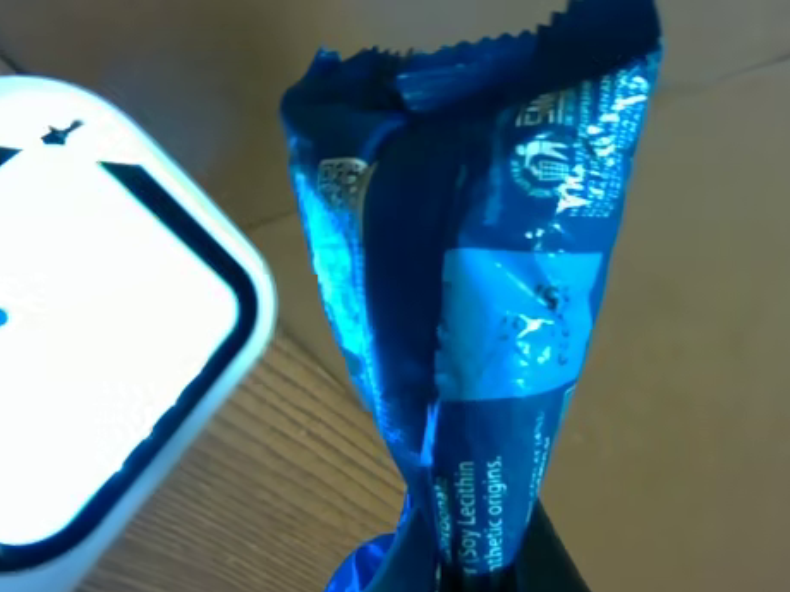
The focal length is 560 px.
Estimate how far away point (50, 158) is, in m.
0.118
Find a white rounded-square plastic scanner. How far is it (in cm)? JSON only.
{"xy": [52, 309], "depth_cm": 12.2}
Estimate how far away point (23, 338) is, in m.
0.119
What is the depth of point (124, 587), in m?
0.199
